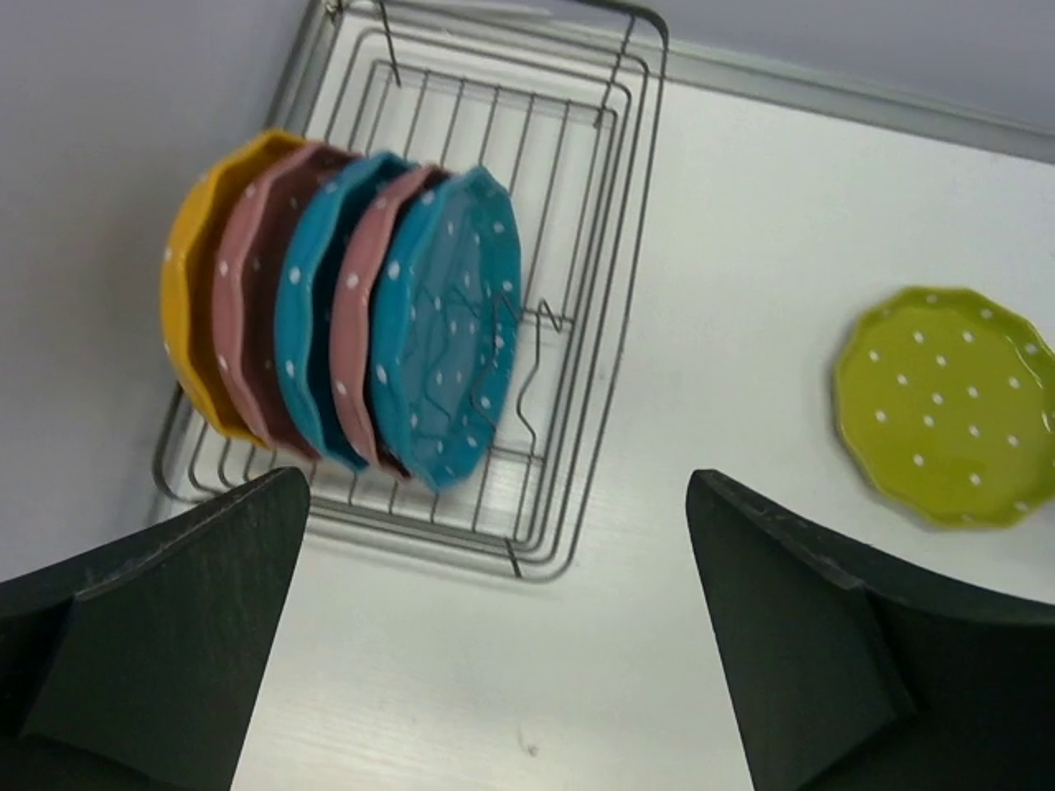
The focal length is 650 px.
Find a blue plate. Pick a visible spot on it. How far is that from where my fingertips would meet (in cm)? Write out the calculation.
Where the fingertips would meet: at (497, 478), depth ≈ 14.9 cm
Blue plate: at (445, 313), depth ≈ 38.9 cm
Forward = object depth − fingertip depth = 38.9 − 14.9 = 24.0 cm
Right of the fingertips ≈ -4.0 cm
Down from the fingertips ≈ -7.2 cm
Straight-line distance = √(forward² + right² + down²) = √(24.0² + (-4.0)² + (-7.2)²) = 25.4 cm
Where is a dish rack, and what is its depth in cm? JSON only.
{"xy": [544, 98], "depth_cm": 56.0}
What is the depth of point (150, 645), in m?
0.087
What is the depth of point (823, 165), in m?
0.562
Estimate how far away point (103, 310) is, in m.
0.393
